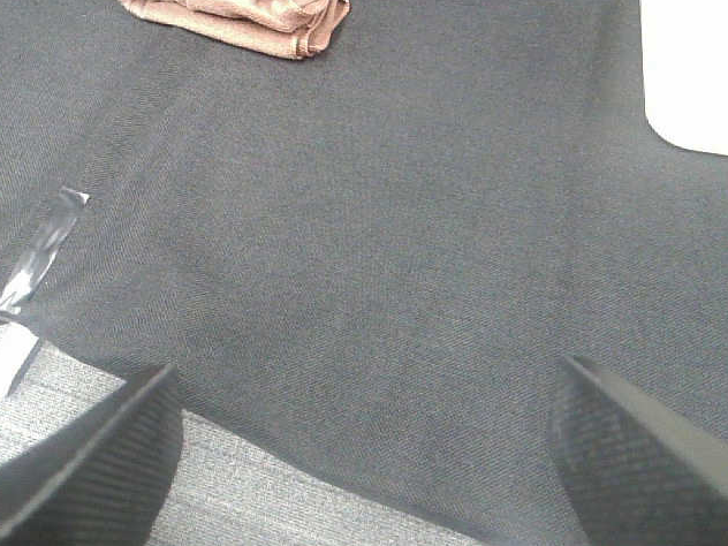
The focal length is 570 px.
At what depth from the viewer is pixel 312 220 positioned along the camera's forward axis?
355 millimetres

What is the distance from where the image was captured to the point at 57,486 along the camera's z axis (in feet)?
0.248

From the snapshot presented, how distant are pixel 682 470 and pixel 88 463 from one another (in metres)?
0.081

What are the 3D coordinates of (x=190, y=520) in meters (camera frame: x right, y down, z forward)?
(-0.083, 0.118, 0.281)

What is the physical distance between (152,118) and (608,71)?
316 mm

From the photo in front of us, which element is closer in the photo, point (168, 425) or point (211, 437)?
point (168, 425)

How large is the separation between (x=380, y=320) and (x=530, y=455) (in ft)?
0.339

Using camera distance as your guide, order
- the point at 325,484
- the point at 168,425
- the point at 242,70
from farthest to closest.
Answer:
the point at 242,70 → the point at 325,484 → the point at 168,425

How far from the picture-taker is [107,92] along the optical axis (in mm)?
392

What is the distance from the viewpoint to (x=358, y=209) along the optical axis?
361 mm

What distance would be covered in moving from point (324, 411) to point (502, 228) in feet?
0.507

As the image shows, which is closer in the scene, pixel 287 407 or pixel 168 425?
pixel 168 425

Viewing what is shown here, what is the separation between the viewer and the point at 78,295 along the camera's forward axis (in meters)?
0.327

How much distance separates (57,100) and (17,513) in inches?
15.29

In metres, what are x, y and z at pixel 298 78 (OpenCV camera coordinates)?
(-0.046, -0.136, 0.400)

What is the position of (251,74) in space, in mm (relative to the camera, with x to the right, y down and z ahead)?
(-79, -140, 401)

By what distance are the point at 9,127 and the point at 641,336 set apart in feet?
1.351

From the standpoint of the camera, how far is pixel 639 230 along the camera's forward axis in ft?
1.157

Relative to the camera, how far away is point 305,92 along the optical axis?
39.5cm

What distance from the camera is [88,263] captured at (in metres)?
0.336

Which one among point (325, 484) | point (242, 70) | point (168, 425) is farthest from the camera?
point (242, 70)

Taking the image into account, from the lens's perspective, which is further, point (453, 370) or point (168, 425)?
point (453, 370)

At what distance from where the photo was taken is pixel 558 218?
1.172 ft
